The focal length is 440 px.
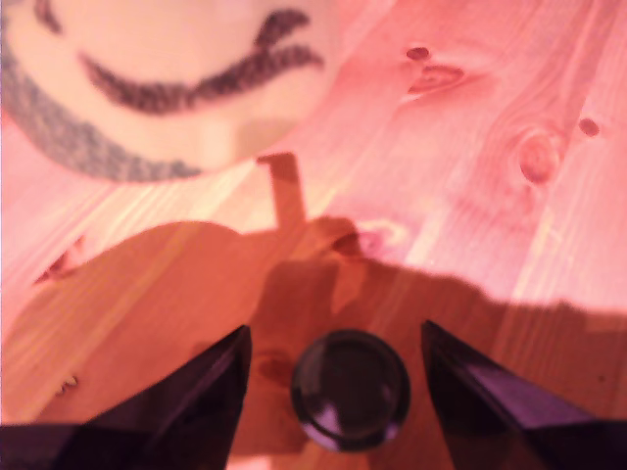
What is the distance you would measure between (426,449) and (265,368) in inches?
2.63

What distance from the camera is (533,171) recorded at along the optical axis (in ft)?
0.752

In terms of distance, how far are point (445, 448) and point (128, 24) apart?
6.27 inches

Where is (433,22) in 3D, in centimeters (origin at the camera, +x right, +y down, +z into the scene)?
(7.4, -15.1, 30.3)

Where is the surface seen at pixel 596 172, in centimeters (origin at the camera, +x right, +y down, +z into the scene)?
(13.9, -3.6, 22.8)

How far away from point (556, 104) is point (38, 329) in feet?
0.943

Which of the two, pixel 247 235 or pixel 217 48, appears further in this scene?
pixel 247 235

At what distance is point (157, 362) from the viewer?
17.9 centimetres

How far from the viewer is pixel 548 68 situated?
0.900 ft

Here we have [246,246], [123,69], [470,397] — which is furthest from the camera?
[246,246]

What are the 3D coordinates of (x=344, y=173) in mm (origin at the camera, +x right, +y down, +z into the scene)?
(10, -37, 232)

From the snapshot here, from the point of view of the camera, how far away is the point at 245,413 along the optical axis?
6.59 inches

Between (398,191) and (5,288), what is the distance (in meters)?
0.188

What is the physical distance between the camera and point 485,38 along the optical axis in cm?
29.2

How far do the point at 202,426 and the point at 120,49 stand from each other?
0.243 feet

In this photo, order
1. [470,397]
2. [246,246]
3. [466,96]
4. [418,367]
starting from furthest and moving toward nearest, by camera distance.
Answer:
[466,96] → [246,246] → [418,367] → [470,397]

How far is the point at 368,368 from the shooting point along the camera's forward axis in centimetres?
13.7

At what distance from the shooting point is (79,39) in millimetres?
60

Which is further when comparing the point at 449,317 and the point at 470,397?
the point at 449,317

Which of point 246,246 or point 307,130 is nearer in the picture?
point 246,246

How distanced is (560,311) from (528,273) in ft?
0.067

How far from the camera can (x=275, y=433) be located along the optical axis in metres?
0.163

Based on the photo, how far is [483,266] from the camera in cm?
20.0
